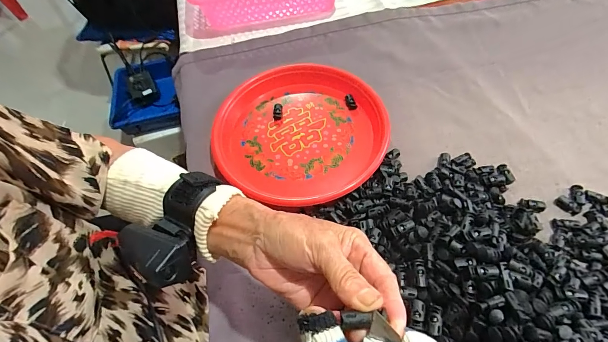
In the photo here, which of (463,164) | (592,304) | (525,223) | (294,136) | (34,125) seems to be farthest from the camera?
(294,136)

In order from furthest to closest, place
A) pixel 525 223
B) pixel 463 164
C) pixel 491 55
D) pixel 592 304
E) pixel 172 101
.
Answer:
pixel 172 101 → pixel 491 55 → pixel 463 164 → pixel 525 223 → pixel 592 304

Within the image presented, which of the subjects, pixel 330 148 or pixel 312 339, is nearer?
pixel 312 339

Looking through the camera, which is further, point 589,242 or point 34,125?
point 589,242

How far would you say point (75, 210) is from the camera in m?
0.279

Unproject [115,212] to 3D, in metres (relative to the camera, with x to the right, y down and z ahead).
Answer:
(-0.182, 0.039, 0.312)

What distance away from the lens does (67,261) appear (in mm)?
261

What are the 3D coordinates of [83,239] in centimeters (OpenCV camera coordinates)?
(-19.8, 6.1, 29.1)

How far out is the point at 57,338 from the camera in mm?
220

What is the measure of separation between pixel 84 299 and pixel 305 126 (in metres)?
0.346

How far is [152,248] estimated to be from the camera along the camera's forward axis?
0.250 metres

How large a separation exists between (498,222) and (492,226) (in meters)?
0.023

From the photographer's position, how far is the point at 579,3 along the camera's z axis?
629 mm

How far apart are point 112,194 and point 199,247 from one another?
10.8 centimetres

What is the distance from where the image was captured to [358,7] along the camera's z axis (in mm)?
667

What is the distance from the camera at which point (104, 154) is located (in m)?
0.304

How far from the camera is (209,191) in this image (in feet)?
0.903

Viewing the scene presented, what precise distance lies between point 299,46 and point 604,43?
561 mm

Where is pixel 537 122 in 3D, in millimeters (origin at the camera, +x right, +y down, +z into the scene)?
(357, -75, 478)

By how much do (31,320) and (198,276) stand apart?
177mm

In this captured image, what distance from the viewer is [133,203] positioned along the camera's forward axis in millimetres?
305

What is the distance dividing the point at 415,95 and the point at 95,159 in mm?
452
